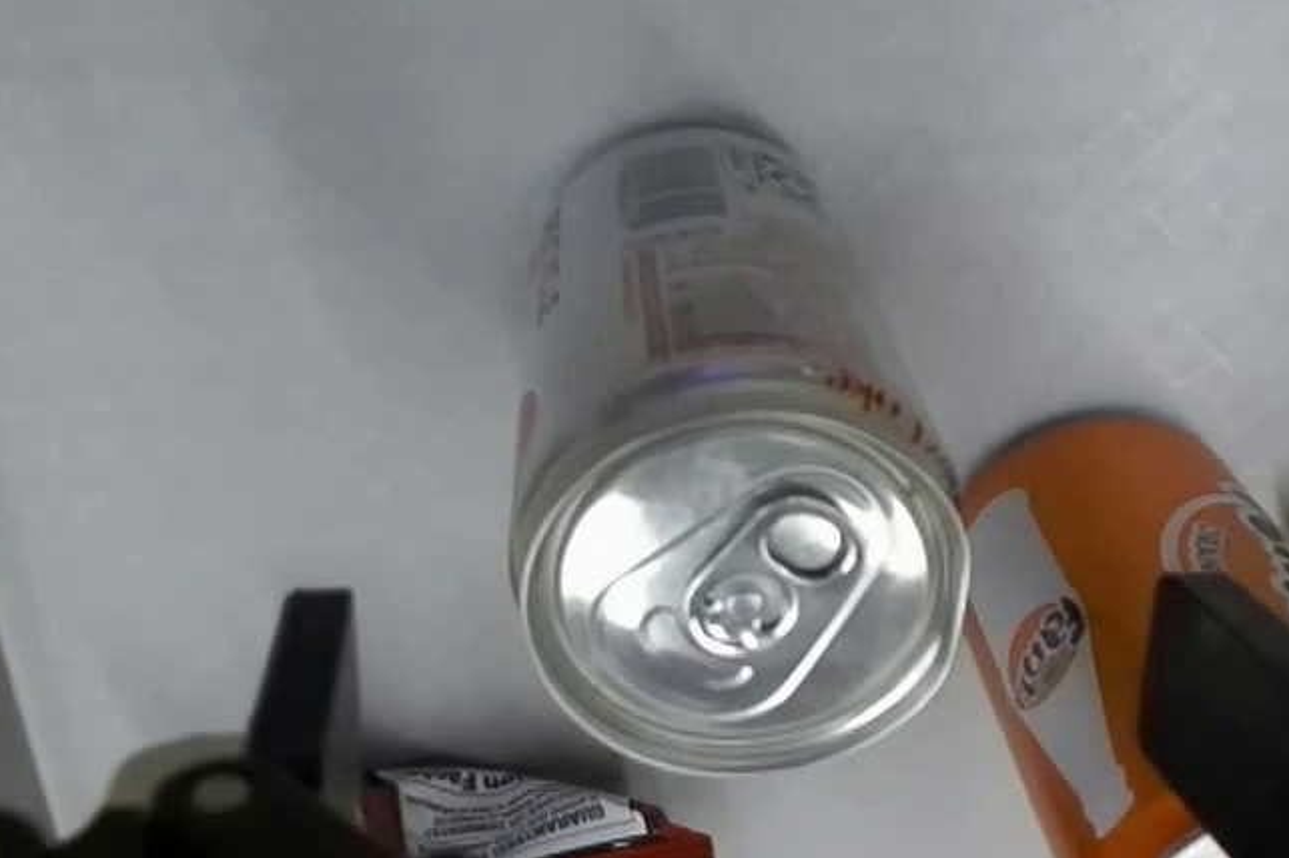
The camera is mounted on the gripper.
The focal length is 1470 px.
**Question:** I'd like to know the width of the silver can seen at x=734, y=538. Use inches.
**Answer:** 1.9 inches

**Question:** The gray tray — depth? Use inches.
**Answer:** 9.4 inches

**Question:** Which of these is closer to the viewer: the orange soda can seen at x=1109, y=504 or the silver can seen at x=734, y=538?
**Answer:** the silver can

